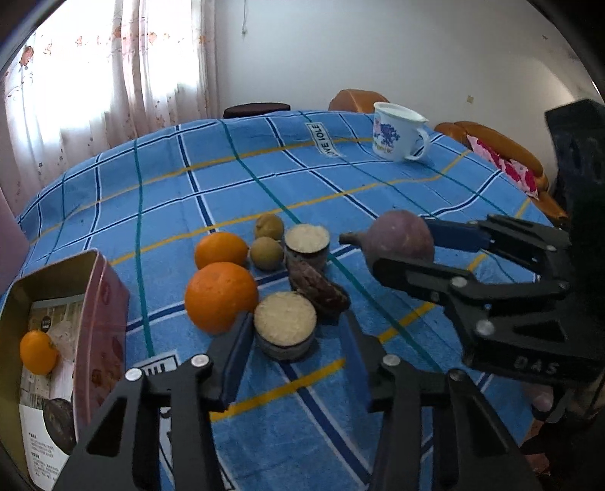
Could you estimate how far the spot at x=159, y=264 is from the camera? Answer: 17.4 centimetres
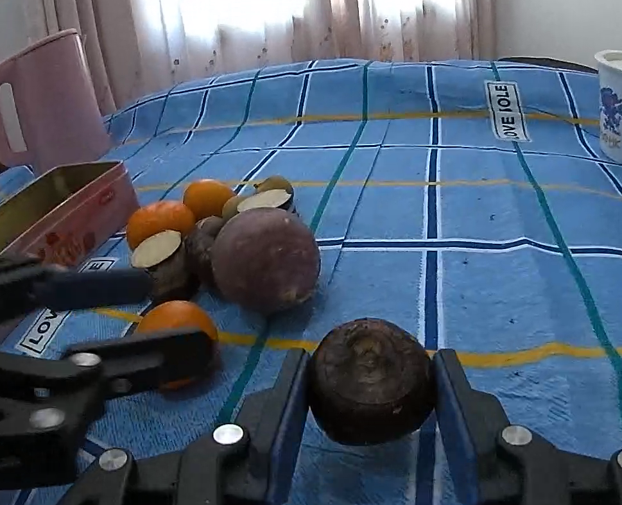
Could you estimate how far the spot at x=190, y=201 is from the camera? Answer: 26.6 centimetres
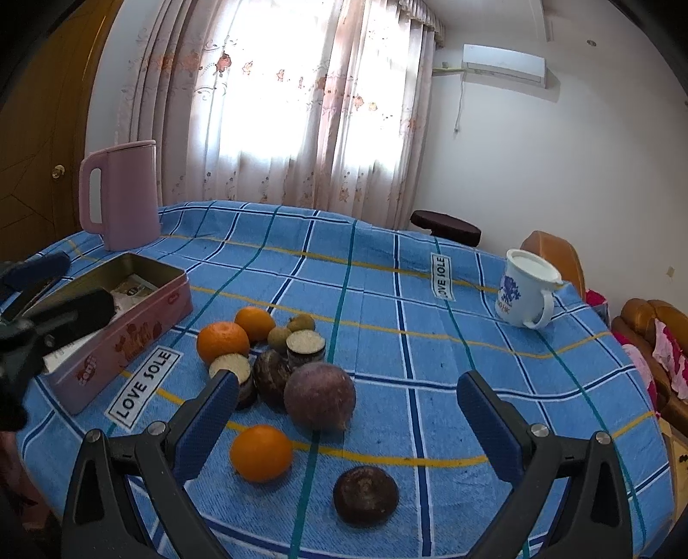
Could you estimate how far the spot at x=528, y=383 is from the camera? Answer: 23.6 centimetres
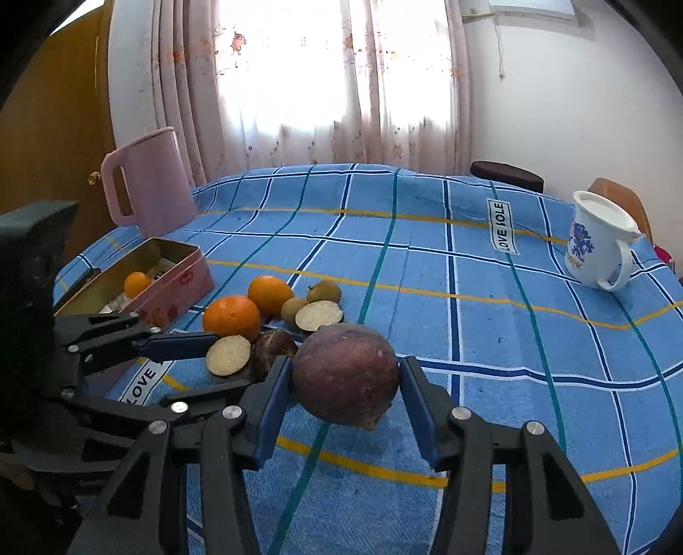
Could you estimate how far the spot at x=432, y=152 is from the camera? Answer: 172.5 centimetres
